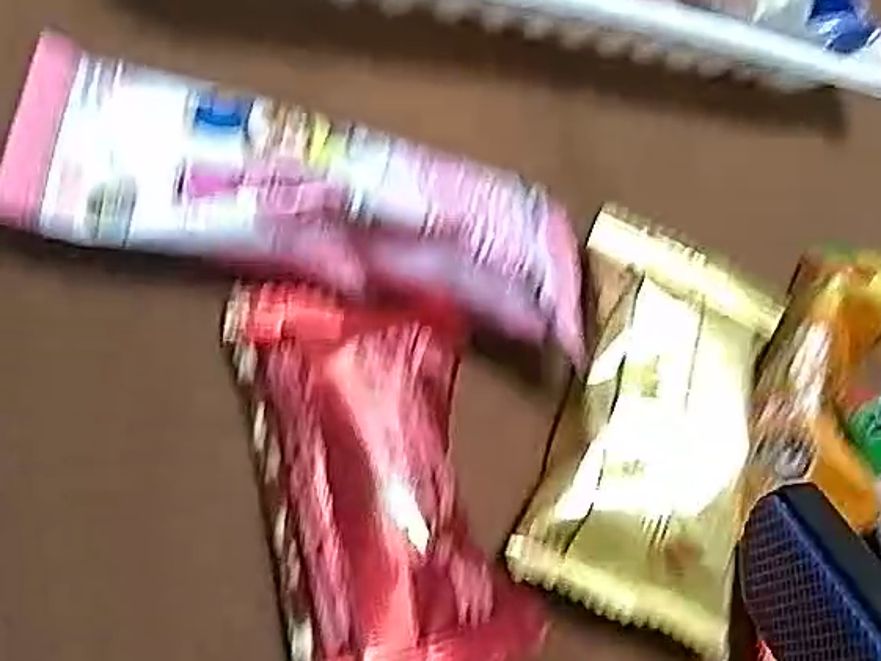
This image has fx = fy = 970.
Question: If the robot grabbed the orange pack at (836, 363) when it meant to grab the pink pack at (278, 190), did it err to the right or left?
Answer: right

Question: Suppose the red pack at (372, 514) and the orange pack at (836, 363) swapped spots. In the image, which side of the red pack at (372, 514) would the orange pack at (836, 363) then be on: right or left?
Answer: left

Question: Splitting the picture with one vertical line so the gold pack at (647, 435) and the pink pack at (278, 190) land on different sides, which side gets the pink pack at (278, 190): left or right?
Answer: left

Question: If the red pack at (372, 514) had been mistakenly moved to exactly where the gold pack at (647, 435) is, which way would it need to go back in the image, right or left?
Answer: left

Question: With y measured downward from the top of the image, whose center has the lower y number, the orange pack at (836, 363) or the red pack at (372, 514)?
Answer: the orange pack

